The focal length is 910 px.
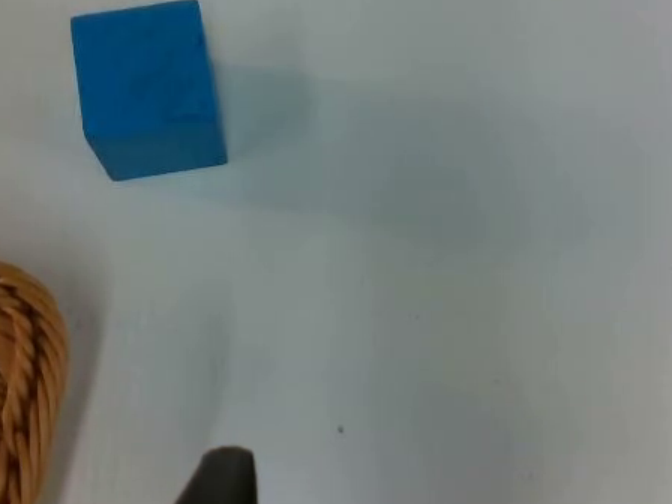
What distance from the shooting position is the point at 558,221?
0.38m

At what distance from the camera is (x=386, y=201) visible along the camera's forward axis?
0.38 meters

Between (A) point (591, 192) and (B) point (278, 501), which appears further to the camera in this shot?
(A) point (591, 192)

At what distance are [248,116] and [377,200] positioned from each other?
0.07m

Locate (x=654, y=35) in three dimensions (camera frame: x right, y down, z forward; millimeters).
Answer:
(136, -93, 403)

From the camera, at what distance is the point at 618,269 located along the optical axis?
37.4 cm

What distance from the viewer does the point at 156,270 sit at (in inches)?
14.59

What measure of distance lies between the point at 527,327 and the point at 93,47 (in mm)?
200

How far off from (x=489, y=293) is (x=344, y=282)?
0.192ft

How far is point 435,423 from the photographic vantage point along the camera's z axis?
14.02 inches

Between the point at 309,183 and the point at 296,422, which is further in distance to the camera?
the point at 309,183

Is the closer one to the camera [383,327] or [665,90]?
[383,327]

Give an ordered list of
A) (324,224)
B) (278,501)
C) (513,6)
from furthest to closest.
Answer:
(513,6) → (324,224) → (278,501)

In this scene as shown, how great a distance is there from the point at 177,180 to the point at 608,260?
17.9 centimetres

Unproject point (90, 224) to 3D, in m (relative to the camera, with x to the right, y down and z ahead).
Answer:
(-0.102, -0.012, 0.375)

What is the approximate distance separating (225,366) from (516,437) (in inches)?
4.57

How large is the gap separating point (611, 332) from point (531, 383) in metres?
0.04

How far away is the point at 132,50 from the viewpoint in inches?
13.51

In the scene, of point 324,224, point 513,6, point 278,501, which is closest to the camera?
point 278,501

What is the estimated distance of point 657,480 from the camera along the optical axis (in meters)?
0.35

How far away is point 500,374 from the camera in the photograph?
362mm

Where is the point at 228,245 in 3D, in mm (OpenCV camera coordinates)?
(-44, -3, 374)

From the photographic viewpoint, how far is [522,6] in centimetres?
40.6
